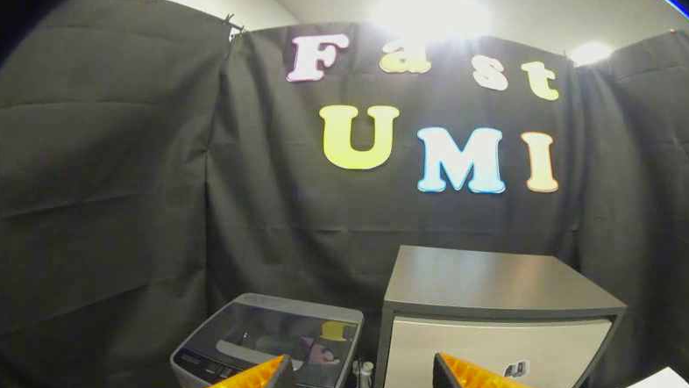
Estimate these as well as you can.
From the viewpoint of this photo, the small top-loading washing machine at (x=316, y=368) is 0.45 metres away.
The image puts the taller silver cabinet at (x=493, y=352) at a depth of 0.29 metres.
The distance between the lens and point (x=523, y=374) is 0.28 metres.
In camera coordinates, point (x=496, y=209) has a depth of 1.04 metres.
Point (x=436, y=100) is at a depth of 1.13 metres.
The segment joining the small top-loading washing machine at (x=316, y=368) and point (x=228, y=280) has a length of 0.75 metres.
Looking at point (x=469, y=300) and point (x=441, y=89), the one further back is point (x=441, y=89).
